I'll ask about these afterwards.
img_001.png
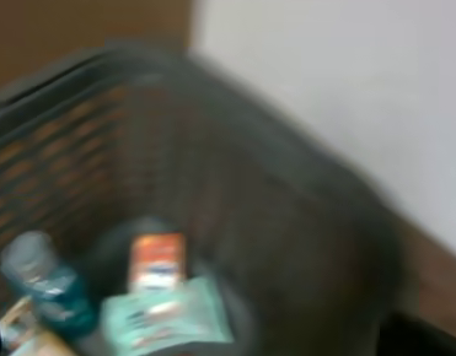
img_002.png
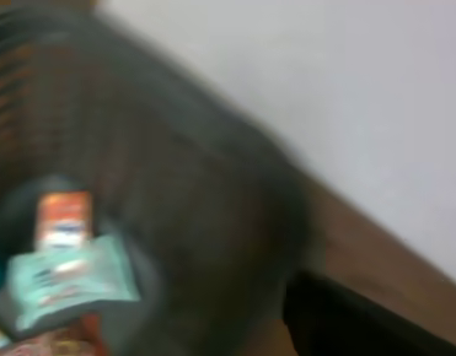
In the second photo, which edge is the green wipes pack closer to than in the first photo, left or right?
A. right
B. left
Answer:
B
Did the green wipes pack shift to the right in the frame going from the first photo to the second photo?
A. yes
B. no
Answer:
B
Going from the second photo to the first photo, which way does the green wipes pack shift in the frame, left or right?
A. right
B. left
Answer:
A
